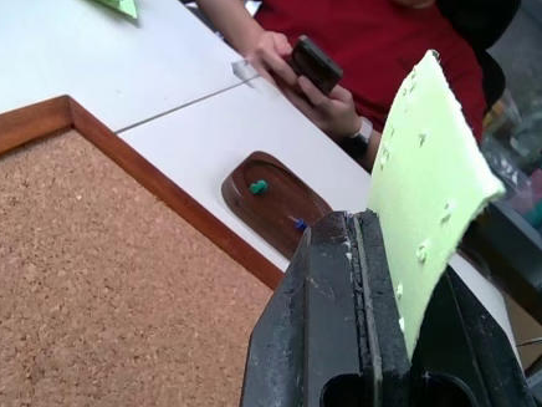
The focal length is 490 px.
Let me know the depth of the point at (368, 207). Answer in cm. 9.3 centimetres
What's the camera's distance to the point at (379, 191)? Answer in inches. 3.4 inches
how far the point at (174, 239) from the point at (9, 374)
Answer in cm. 11.1 centimetres
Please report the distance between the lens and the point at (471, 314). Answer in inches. 2.6 inches
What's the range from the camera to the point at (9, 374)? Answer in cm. 16.4 centimetres
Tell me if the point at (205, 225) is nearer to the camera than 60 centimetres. yes
